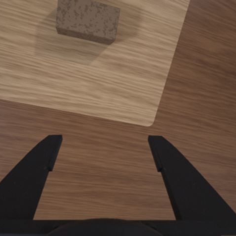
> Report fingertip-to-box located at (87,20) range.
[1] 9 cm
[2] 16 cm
[2] 16 cm
